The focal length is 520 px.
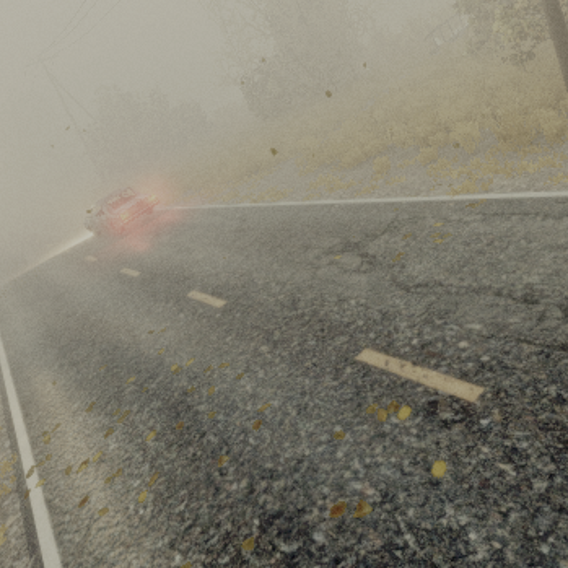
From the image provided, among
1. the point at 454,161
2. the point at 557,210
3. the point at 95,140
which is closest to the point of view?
the point at 557,210

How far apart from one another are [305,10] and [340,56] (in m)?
3.12

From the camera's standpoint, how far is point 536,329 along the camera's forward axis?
5113mm

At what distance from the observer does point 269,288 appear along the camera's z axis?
8629mm

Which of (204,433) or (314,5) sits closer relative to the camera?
(204,433)

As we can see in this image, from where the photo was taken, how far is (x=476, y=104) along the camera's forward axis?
12.7 meters

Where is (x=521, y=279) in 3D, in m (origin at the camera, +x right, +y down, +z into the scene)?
(2.51, -0.11, 5.85)

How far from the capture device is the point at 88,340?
10.7m

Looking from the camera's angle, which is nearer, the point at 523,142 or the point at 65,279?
the point at 523,142

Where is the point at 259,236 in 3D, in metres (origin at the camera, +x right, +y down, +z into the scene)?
(-0.56, -1.10, 11.30)

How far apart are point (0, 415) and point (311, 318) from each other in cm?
677

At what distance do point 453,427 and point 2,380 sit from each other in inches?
407

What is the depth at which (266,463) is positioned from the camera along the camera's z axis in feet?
17.5

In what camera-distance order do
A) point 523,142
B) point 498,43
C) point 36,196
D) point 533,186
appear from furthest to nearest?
point 36,196, point 498,43, point 523,142, point 533,186

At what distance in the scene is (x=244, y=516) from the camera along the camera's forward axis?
16.2ft

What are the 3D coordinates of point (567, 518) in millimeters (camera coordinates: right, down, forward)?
(1714, 1378, 3663)

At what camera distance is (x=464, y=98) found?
12.9 m

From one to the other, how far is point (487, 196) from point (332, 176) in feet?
19.3

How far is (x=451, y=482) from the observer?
13.9 ft

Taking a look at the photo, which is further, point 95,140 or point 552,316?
point 95,140

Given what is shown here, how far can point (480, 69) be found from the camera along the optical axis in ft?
51.9

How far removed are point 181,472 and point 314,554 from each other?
6.60ft
